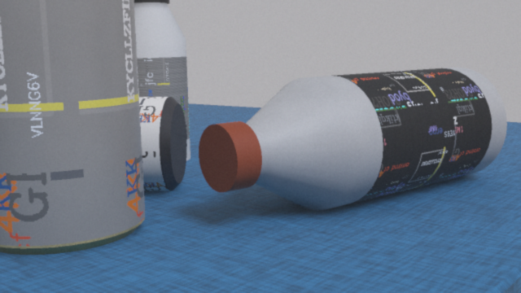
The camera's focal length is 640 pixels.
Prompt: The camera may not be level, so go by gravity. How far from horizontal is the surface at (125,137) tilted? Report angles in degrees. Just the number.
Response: 90

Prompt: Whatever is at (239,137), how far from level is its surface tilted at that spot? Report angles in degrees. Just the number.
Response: 48

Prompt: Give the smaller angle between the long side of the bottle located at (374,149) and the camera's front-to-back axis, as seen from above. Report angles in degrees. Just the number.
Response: 52

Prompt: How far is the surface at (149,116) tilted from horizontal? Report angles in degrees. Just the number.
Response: 48

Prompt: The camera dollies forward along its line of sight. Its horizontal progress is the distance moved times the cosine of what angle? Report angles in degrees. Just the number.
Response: 9

